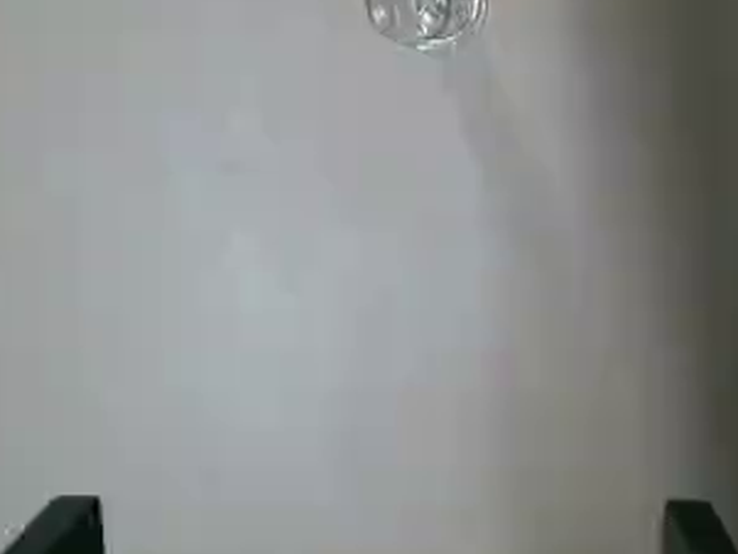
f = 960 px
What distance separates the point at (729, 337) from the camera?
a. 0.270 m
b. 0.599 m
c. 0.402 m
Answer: b
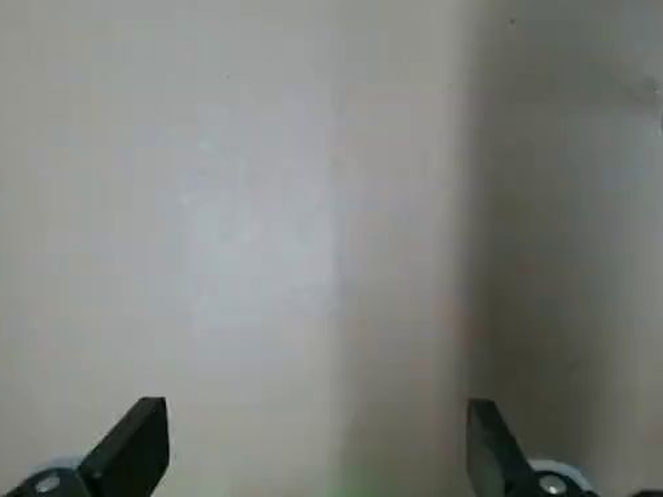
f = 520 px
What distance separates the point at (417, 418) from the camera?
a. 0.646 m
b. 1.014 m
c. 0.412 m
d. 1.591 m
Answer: a
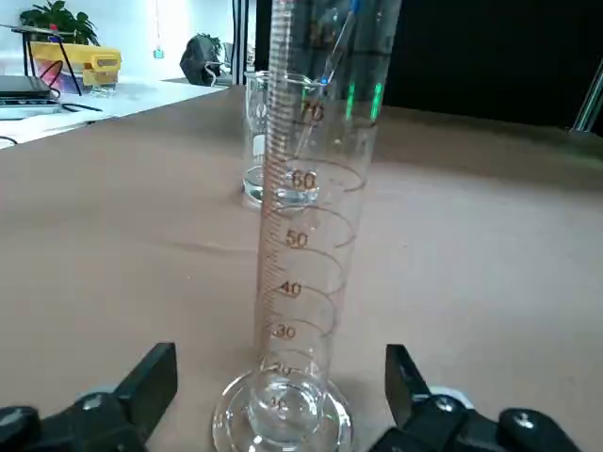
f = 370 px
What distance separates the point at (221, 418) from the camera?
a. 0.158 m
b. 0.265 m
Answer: a
